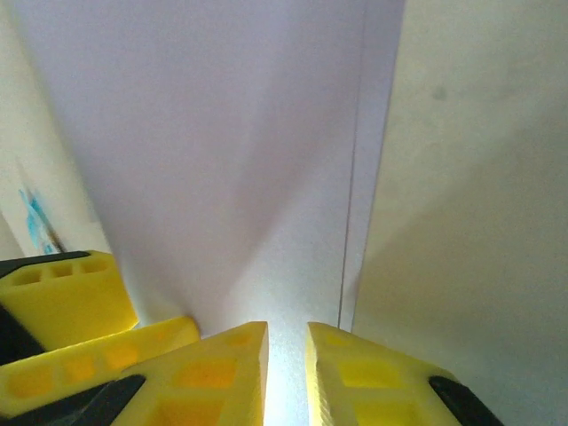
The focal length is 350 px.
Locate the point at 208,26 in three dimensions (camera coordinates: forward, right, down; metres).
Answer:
(0.076, -0.016, -0.041)

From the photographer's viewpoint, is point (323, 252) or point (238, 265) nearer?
point (323, 252)

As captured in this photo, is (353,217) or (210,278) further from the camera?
(210,278)

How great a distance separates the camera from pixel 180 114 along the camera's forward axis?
9.8 cm

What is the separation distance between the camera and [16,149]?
25.8 centimetres

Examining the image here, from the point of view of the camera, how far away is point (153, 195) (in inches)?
5.14

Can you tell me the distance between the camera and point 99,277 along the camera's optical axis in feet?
0.489

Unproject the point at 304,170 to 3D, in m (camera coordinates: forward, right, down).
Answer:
(0.075, 0.005, -0.009)

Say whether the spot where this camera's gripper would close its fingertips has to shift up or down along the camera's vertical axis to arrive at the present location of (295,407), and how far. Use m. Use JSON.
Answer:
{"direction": "down", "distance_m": 0.037}

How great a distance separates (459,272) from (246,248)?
59 mm

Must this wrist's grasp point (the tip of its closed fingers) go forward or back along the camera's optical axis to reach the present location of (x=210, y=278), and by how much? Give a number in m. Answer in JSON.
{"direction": "forward", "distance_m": 0.034}

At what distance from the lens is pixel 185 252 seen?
0.437 feet

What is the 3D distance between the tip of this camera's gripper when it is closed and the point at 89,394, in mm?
59

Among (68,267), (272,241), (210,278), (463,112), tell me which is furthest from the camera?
(68,267)

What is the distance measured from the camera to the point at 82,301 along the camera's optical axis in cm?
14.6

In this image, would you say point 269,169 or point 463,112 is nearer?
point 463,112

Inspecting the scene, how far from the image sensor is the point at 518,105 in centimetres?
4.5

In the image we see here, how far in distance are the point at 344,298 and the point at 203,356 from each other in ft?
0.114

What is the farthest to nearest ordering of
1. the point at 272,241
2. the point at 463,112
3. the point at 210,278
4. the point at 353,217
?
the point at 210,278, the point at 272,241, the point at 353,217, the point at 463,112

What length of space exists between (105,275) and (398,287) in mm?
128

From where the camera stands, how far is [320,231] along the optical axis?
8.0cm

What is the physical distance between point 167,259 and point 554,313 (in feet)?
0.428

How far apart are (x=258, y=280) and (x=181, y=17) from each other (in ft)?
0.239

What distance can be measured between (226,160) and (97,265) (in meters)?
0.103

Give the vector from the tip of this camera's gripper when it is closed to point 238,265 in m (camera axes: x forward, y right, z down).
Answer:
(0.017, -0.015, -0.017)

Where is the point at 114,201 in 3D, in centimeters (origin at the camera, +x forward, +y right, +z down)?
(16.3, -7.9, -0.6)

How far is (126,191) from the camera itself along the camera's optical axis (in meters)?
0.147
